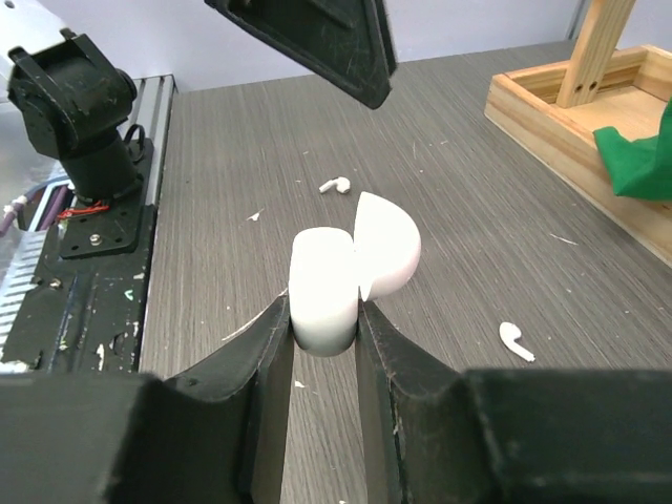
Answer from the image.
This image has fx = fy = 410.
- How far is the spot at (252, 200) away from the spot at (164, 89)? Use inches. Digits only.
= 13.0
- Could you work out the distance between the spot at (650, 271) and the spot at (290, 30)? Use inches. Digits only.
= 13.7
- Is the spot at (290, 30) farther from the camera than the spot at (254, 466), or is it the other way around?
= spot at (290, 30)
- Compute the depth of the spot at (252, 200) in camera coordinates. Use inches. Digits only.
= 17.1
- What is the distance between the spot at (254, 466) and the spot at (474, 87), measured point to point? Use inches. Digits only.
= 24.6
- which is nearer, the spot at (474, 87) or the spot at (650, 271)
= spot at (650, 271)
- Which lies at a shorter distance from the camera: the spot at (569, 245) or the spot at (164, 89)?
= spot at (569, 245)
